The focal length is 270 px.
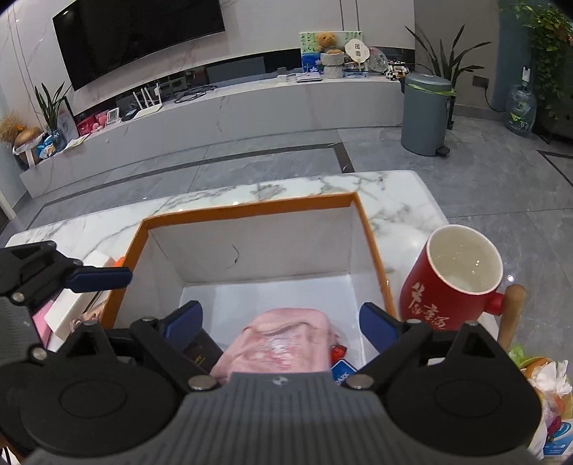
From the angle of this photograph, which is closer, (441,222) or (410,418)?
(410,418)

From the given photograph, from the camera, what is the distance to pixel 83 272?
0.473ft

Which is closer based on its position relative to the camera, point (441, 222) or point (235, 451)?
point (235, 451)

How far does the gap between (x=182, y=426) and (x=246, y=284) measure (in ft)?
0.837

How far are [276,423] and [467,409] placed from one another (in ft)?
0.142

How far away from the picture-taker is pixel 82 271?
14.3 cm

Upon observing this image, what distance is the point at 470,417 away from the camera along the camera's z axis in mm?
39

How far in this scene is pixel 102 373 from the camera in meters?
0.052

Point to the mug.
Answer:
[455, 283]

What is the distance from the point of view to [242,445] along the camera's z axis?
3.9cm

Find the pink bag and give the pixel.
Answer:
(283,340)

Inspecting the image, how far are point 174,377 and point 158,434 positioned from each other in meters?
0.022

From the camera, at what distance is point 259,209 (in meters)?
0.240

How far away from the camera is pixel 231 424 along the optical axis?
0.044 meters

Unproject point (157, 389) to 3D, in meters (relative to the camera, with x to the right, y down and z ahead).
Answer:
(-0.032, 0.035, 0.051)

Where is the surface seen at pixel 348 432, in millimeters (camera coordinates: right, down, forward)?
(12, 37, 42)

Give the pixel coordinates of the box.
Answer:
(251, 211)

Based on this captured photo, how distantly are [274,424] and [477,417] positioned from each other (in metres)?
0.045

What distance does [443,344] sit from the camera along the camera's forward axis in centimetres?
7.9
